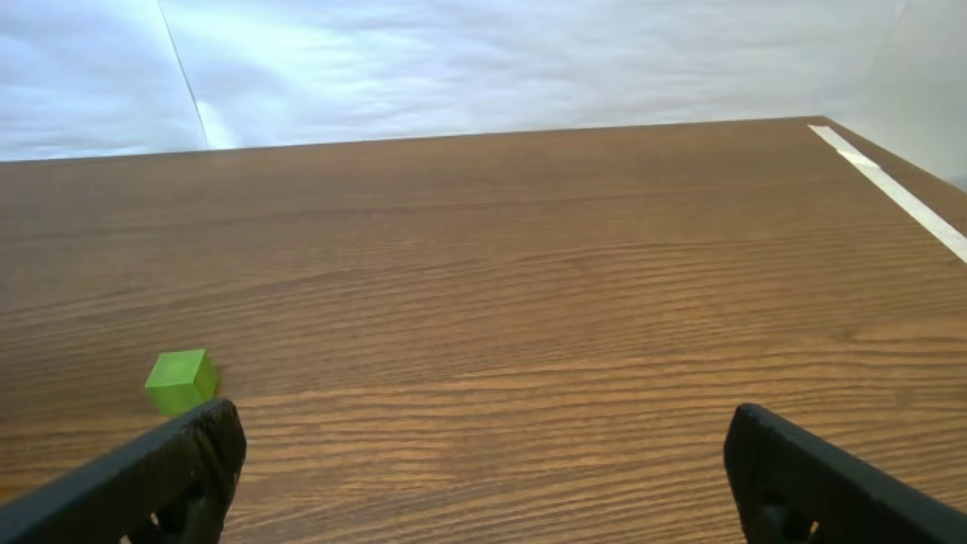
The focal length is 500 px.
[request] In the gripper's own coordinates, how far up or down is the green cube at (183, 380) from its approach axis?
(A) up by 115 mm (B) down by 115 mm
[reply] B
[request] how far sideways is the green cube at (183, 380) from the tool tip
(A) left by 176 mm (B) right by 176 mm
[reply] A
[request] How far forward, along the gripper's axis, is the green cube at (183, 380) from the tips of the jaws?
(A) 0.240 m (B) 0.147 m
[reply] B
